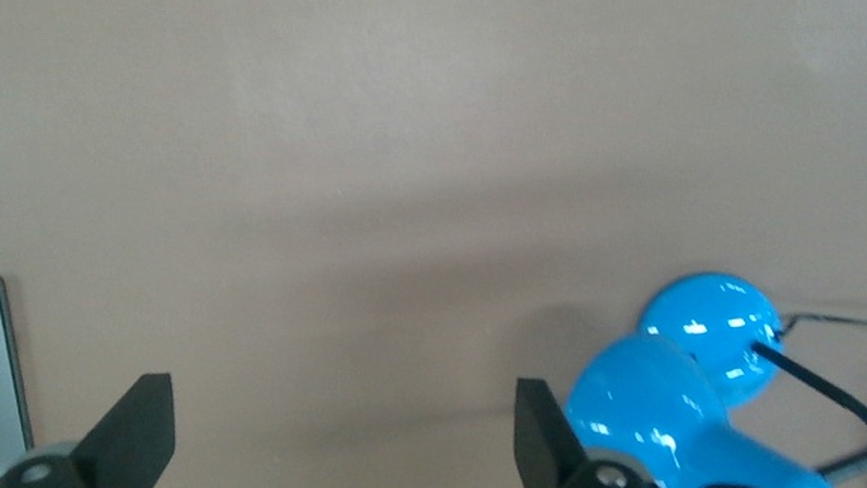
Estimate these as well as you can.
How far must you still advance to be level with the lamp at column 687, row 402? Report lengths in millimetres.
167 millimetres
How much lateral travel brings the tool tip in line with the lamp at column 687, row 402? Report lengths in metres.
0.189 metres to the right
